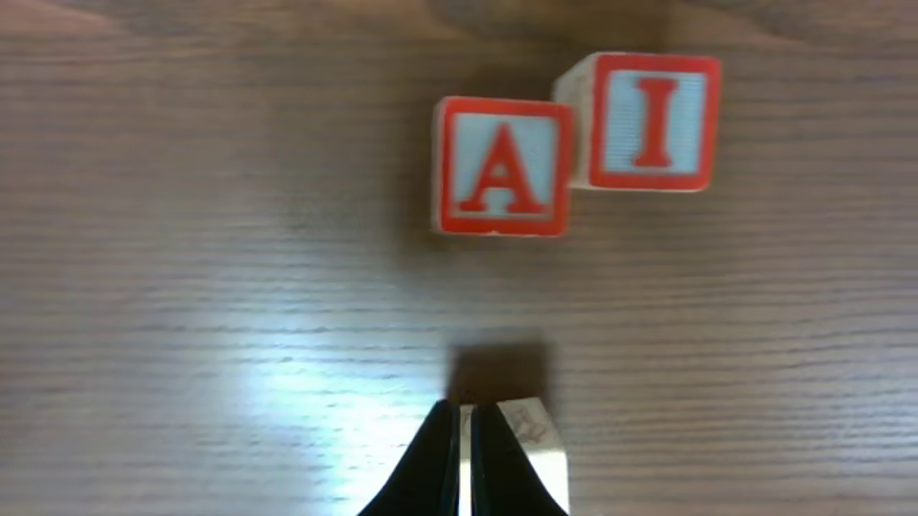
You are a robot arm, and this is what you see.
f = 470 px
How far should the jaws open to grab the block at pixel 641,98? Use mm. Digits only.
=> 31
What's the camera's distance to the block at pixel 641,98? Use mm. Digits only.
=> 102
